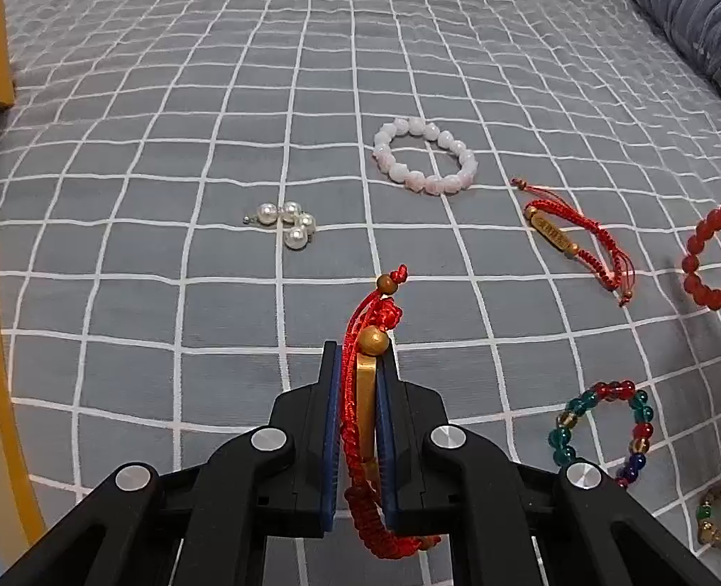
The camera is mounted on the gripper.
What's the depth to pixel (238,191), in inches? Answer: About 9.6 inches.
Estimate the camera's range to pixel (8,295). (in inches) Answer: About 7.3 inches.
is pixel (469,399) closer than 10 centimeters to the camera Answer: No.
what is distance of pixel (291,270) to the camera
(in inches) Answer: About 8.5 inches.
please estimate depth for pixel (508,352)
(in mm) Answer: About 205 millimeters.
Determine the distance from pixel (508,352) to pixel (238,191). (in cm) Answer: About 17.4 centimeters.
